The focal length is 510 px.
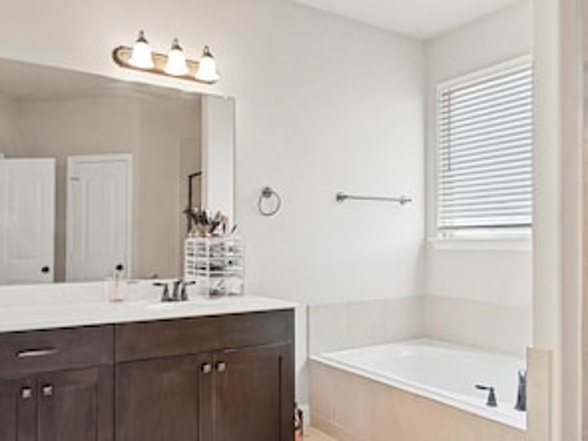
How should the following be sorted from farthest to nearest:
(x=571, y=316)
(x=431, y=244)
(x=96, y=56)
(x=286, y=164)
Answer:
(x=431, y=244) → (x=286, y=164) → (x=96, y=56) → (x=571, y=316)

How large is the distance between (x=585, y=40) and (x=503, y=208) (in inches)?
55.0

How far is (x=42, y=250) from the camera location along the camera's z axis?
7.79ft

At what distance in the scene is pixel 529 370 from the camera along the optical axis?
2.04m

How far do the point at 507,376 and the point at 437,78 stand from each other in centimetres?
207

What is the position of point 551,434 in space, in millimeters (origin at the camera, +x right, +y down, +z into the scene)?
(969, 813, 1952)

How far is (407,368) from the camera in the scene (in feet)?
11.0

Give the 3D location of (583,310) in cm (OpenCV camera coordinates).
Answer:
(114, 36, 206)

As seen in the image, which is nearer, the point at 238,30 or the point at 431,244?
the point at 238,30

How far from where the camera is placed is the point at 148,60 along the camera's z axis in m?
2.66

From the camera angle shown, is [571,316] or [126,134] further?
[126,134]

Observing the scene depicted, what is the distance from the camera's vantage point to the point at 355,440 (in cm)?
284

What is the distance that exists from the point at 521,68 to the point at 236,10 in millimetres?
1760

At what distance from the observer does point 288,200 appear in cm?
317

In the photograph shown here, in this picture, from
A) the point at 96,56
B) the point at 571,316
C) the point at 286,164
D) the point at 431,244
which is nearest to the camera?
the point at 571,316

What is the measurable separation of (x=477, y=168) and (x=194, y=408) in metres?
2.38

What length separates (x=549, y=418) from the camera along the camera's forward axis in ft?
6.42

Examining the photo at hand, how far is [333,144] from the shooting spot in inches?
133

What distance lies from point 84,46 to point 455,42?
244 cm

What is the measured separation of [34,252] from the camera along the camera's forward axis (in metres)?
2.35

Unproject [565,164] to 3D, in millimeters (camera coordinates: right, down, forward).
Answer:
(1024, -205, 2008)

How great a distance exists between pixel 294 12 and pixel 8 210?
2.01 metres

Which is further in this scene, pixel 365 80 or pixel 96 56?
pixel 365 80
